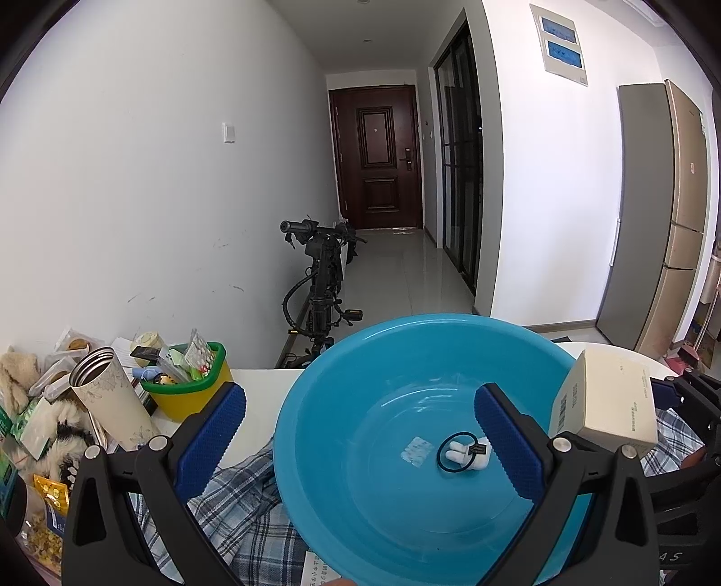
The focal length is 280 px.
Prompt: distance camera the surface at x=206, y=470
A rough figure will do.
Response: That's 0.07 metres.

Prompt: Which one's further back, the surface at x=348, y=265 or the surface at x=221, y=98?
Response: The surface at x=348, y=265 is farther.

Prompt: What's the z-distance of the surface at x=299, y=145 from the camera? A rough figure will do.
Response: The surface at x=299, y=145 sits about 1.97 metres away.

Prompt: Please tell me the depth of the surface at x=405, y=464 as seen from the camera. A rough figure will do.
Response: Somewhere near 0.28 metres.

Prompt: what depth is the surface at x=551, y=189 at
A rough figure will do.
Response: Looks like 1.15 metres.

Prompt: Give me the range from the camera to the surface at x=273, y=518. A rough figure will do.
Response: 0.22 metres from the camera.

